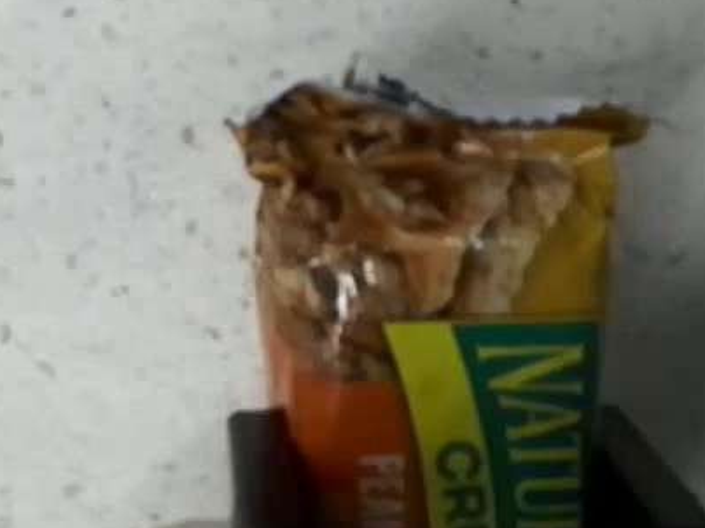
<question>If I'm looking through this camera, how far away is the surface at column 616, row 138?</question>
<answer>162 mm.</answer>
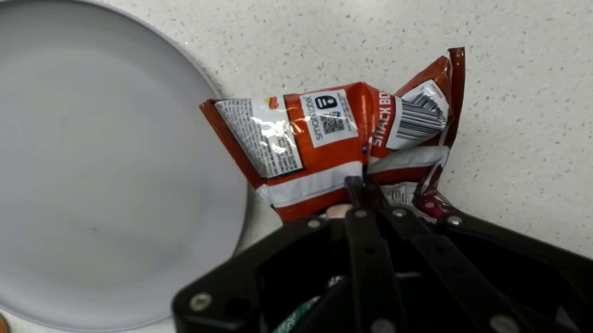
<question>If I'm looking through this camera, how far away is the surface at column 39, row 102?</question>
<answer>255 mm.</answer>
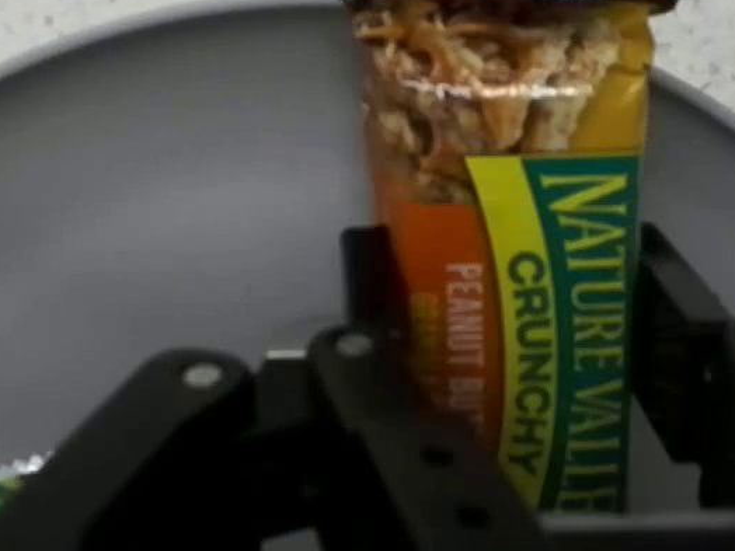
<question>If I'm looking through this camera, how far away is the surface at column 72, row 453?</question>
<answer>107 mm.</answer>
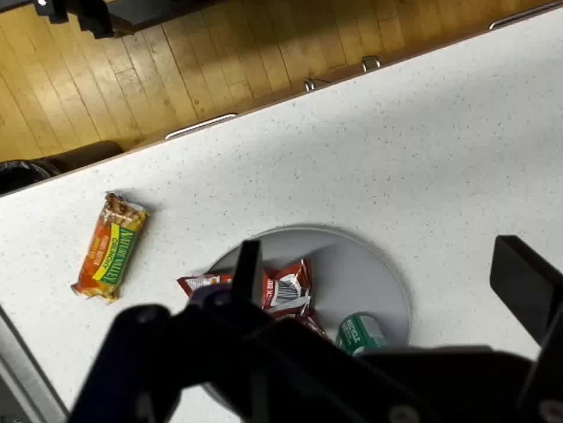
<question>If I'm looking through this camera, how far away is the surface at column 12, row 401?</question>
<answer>522 mm.</answer>
